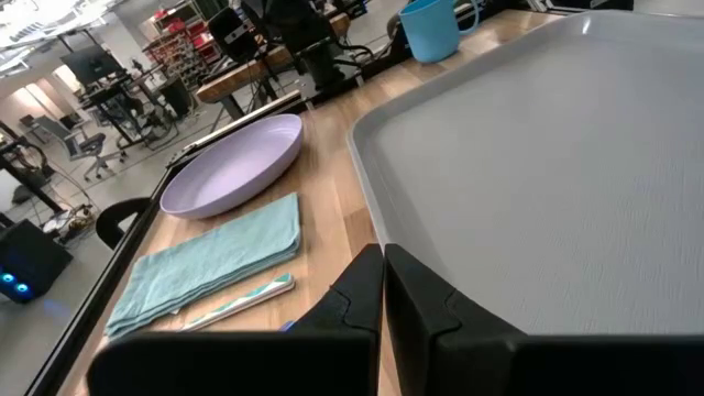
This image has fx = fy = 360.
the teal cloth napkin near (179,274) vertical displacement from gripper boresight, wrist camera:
165 millimetres down
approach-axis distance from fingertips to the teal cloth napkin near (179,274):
260 millimetres
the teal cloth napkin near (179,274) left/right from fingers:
214 millimetres left
